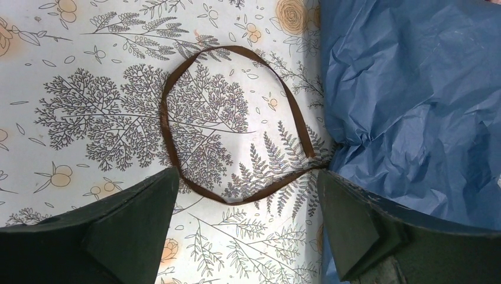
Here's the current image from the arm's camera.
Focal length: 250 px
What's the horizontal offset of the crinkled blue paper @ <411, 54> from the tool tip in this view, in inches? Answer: right by 5.6 in
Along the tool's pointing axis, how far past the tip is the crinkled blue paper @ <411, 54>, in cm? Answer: 12.2 cm
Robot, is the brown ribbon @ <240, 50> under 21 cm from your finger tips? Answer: yes
